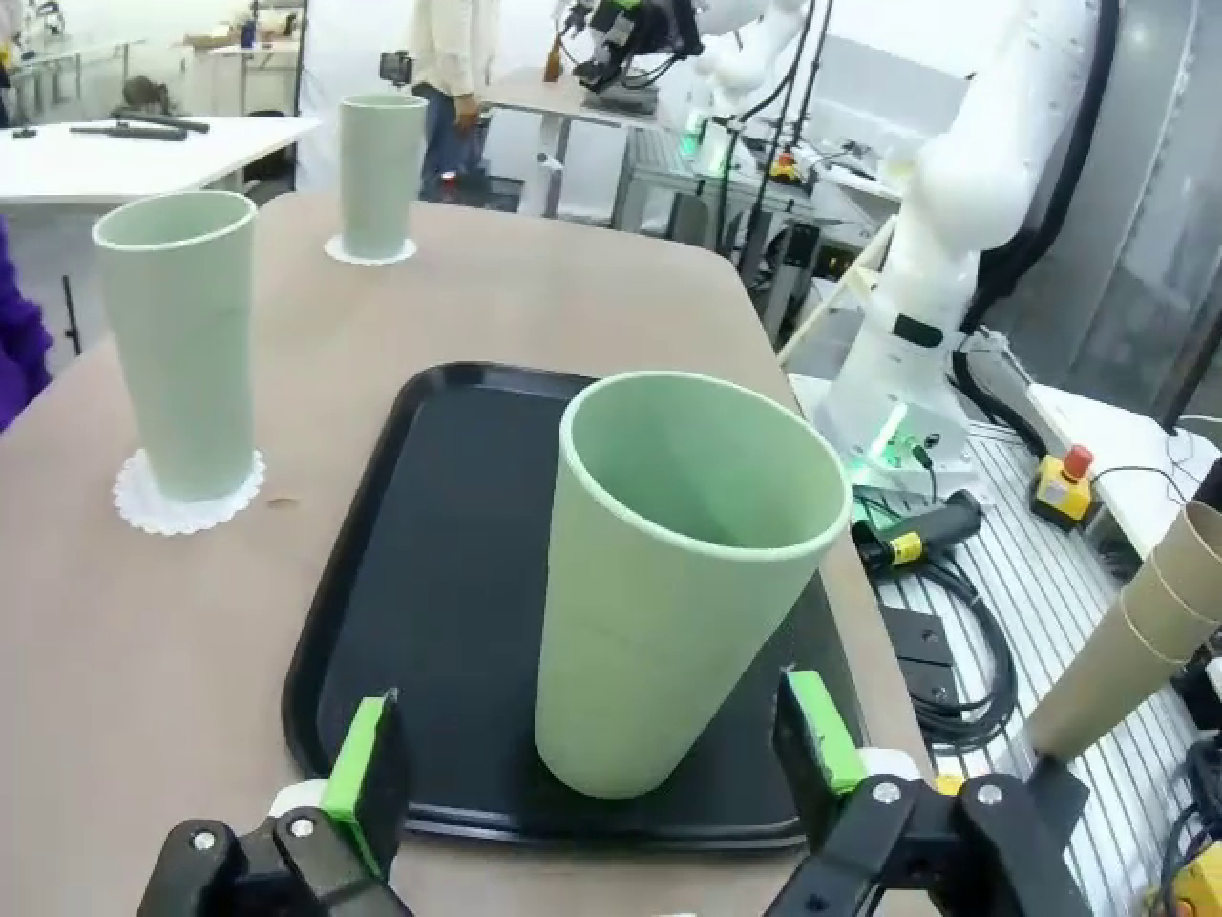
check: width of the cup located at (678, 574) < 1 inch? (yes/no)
No
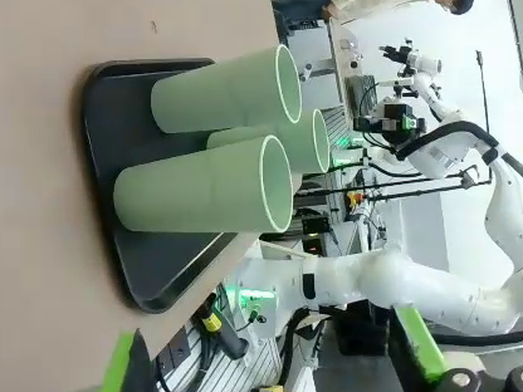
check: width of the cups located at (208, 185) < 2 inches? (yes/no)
No
